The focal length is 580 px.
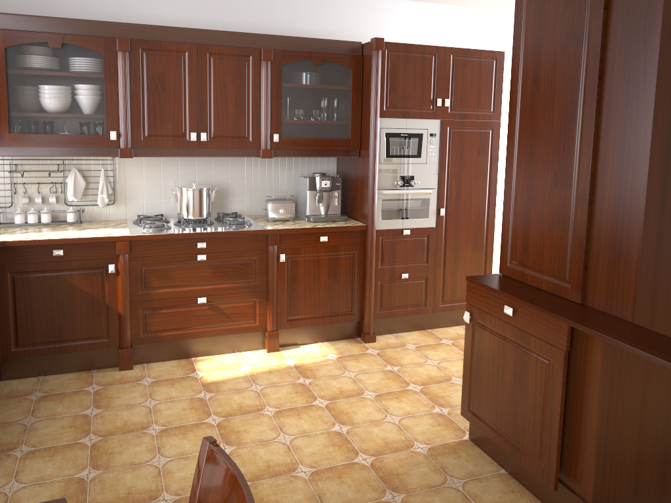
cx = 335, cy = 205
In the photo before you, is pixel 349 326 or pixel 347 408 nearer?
pixel 347 408

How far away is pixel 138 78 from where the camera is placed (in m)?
3.40

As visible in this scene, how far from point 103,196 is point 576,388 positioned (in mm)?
2997

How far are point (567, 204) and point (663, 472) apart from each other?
107 cm

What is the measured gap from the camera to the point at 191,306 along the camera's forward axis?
358 centimetres

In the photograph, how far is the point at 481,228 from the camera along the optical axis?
169 inches

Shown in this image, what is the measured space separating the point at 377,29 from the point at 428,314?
7.12 feet

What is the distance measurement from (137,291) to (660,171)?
2.79 meters

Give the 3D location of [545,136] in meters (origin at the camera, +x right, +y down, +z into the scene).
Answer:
(0.86, -0.28, 2.37)

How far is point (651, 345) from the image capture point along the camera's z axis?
1809 millimetres

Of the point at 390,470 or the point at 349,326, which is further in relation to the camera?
the point at 349,326

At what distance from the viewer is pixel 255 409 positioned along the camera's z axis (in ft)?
9.82

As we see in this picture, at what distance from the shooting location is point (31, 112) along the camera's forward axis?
3.23 metres

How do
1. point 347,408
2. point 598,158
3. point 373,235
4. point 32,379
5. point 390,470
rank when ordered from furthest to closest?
point 373,235 → point 32,379 → point 347,408 → point 390,470 → point 598,158

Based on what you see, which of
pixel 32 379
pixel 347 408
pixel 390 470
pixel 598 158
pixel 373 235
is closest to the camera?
pixel 598 158

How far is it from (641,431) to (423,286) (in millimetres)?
2135

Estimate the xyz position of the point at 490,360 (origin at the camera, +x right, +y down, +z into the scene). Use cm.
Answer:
(66, 67, 249)

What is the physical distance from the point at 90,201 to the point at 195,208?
2.41 ft

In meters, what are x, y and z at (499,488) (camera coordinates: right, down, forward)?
(0.67, 1.16, 2.38)

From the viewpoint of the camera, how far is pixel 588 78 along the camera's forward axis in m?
2.15

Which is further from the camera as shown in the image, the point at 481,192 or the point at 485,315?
the point at 481,192

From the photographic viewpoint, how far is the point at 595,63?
6.95 ft

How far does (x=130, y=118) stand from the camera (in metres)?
3.40
